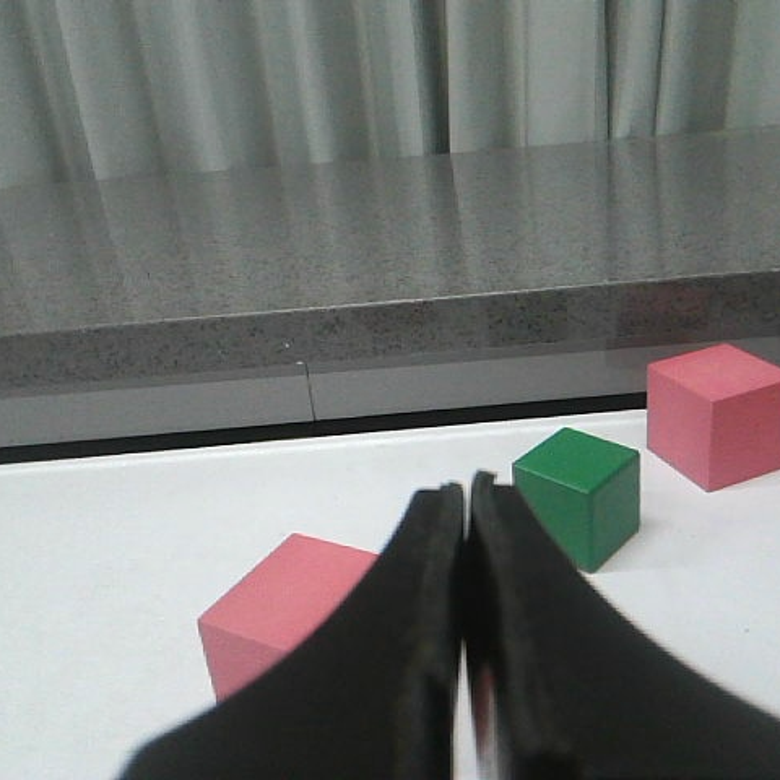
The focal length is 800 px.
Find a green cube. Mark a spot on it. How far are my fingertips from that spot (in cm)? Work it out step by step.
Where the fingertips would meet: pixel (461, 585), depth ≈ 11.6 cm
Green cube: pixel (577, 480), depth ≈ 39.3 cm
Ahead = object depth − fingertip depth = 39.3 − 11.6 = 27.7 cm
Right of the fingertips ≈ 5.6 cm
Down from the fingertips ≈ 2.7 cm
Straight-line distance = √(ahead² + right² + down²) = √(27.7² + 5.6² + 2.7²) = 28.4 cm
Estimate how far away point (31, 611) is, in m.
0.414
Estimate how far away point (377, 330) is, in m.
0.530
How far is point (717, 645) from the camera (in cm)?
35.3
